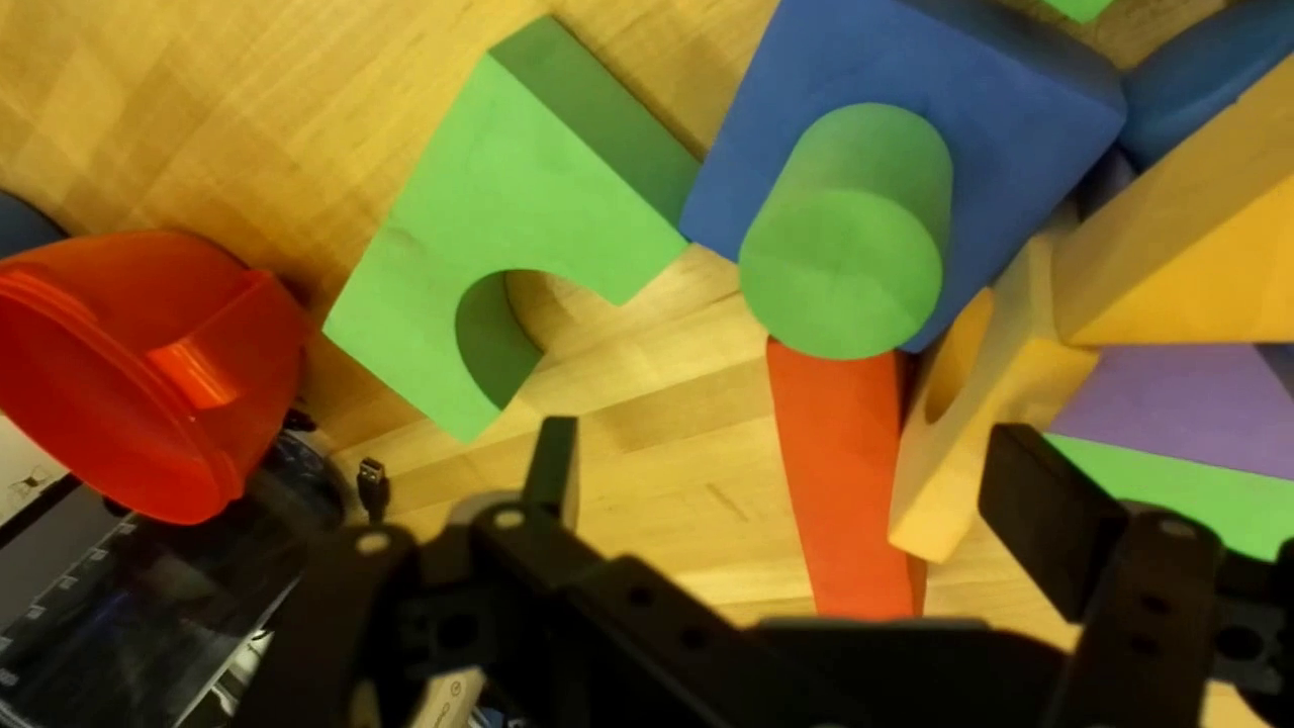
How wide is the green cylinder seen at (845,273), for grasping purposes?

36 mm

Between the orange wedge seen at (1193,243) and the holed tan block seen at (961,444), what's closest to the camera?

the orange wedge

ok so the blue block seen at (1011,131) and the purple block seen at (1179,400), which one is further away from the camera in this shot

the purple block

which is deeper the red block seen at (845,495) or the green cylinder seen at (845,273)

the red block

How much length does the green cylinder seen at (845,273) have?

56 mm

